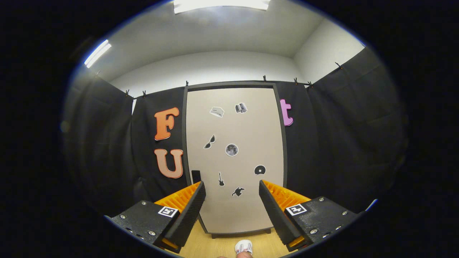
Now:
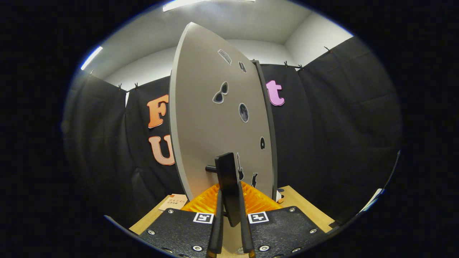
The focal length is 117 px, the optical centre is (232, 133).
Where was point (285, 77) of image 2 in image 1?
[294, 95]
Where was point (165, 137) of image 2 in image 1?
[172, 151]
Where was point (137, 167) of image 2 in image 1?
[142, 175]
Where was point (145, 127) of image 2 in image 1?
[152, 138]
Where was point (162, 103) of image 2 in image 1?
[171, 116]
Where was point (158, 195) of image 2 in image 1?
hidden
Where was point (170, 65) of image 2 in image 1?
[179, 75]
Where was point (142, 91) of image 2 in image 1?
[150, 100]
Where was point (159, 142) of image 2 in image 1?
[165, 155]
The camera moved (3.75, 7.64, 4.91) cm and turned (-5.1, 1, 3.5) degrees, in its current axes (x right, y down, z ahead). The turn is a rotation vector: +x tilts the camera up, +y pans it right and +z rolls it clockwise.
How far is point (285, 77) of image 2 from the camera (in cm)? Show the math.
In image 1: (294, 95)
Lens distortion: too large to triangulate
Depth ≈ 91.2 cm
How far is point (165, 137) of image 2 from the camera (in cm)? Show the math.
In image 1: (172, 151)
Lens distortion: too large to triangulate
Depth ≈ 82.6 cm
